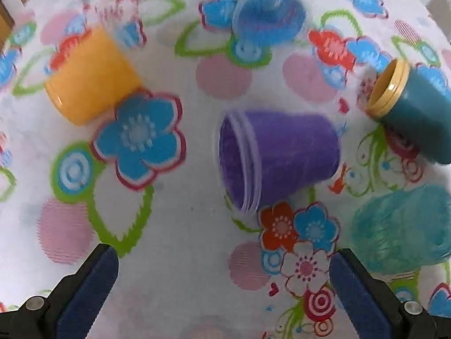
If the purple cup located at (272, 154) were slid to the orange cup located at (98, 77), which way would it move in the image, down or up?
Up
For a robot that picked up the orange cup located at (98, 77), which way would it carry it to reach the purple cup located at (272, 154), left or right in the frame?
Right
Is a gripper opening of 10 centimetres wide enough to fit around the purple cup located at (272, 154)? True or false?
True
